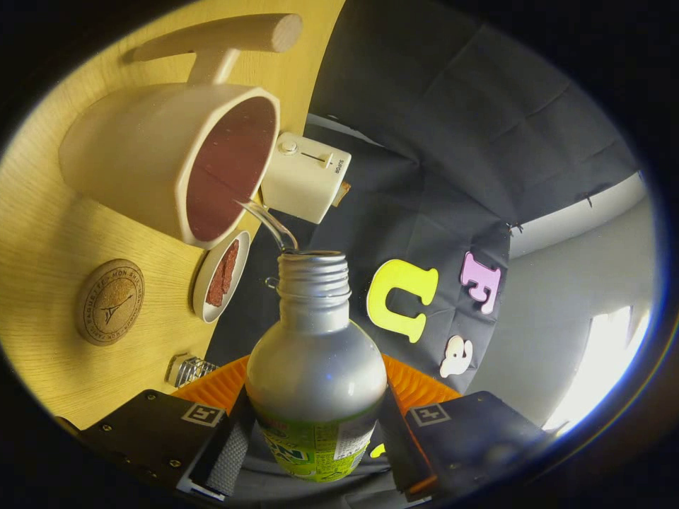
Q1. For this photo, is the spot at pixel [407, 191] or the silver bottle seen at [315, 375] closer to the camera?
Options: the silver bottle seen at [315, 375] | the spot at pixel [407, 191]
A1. the silver bottle seen at [315, 375]

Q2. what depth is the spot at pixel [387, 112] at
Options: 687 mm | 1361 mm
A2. 687 mm

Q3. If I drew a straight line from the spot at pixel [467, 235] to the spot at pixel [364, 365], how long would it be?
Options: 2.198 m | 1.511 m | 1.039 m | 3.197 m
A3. 1.039 m

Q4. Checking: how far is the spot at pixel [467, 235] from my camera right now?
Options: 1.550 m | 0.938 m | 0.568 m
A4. 0.938 m

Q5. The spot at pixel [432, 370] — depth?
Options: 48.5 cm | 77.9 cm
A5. 77.9 cm

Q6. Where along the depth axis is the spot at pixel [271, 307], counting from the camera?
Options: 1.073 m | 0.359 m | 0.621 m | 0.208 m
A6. 0.621 m

